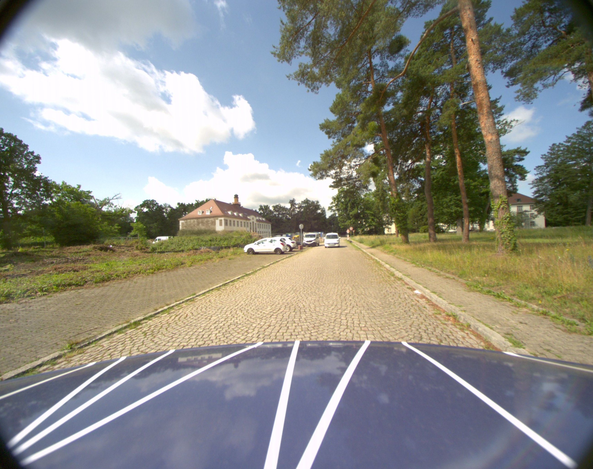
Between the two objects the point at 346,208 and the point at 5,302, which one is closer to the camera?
the point at 5,302

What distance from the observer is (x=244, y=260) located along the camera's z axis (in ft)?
50.0

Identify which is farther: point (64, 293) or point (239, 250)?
point (239, 250)

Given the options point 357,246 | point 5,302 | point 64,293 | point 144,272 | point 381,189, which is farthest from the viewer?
point 381,189

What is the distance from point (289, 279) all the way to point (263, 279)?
1108mm

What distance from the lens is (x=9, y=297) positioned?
5895 millimetres

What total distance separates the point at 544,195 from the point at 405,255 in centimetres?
8777

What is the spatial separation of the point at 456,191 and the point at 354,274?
4954 centimetres

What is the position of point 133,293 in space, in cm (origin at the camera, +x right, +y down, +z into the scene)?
(-534, 185, 679)

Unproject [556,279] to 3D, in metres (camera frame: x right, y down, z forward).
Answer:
(5.79, 0.94, 4.66)

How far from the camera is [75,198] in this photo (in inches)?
2152

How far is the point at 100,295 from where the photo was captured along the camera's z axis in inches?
257

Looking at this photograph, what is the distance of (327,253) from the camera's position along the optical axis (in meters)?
17.7

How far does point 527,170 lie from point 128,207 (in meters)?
101

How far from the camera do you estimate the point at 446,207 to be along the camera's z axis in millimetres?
47161

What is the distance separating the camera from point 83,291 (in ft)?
23.4

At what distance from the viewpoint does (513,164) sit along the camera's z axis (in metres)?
45.7

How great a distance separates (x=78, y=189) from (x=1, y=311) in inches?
2947

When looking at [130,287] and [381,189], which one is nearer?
[130,287]

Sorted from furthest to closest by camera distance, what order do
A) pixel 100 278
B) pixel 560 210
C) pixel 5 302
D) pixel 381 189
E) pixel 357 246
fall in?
pixel 560 210, pixel 381 189, pixel 357 246, pixel 100 278, pixel 5 302

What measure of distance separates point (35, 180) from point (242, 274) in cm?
5755

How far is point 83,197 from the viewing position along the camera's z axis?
55.9 meters

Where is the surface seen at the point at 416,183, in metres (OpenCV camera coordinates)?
(14.86, -6.67, 26.14)
